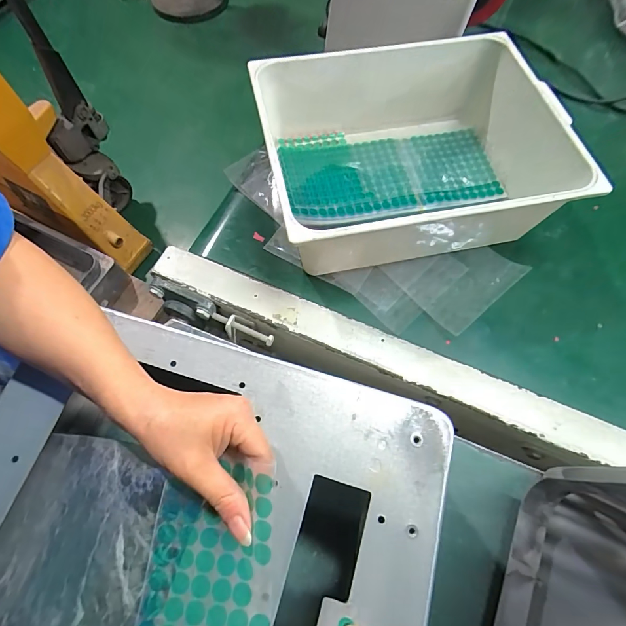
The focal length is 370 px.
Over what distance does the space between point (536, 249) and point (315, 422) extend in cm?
42.2

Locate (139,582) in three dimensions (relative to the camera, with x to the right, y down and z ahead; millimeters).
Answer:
(-105, 163, 218)

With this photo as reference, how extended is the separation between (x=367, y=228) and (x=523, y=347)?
246 millimetres

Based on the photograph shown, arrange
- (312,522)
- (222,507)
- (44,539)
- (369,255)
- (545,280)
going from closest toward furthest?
(222,507), (44,539), (312,522), (369,255), (545,280)

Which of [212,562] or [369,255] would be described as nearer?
[212,562]

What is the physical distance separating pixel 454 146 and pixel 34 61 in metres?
2.270

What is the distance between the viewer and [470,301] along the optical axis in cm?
45.9

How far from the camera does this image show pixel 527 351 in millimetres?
442

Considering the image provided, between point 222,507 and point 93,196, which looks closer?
point 222,507

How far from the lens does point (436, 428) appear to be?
28.4 centimetres

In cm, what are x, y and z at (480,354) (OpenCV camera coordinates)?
(19.9, 5.0, 43.8)

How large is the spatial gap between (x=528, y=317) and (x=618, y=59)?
2.149ft

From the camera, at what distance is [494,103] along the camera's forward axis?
1.743 feet

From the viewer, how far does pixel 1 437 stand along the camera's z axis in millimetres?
274

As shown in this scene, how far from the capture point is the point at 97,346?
0.250 metres

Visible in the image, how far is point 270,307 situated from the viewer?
0.452 m

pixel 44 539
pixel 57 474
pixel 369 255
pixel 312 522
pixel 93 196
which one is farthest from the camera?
pixel 93 196

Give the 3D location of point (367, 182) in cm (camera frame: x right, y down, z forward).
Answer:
(7.6, -18.4, 51.9)

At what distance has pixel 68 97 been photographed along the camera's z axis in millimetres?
1065

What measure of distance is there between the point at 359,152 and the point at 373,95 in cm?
8.2

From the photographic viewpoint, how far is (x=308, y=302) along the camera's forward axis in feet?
1.509

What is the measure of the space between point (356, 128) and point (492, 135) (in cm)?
19.7

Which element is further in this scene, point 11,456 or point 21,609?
point 11,456
